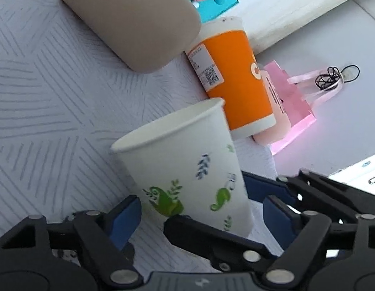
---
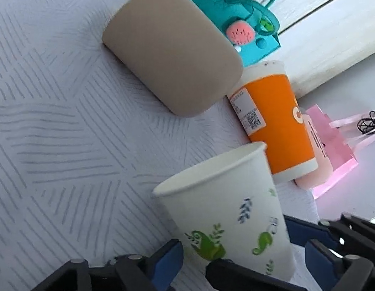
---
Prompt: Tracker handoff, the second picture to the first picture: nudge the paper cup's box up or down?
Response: Up.

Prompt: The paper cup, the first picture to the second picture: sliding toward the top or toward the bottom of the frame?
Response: Toward the bottom.

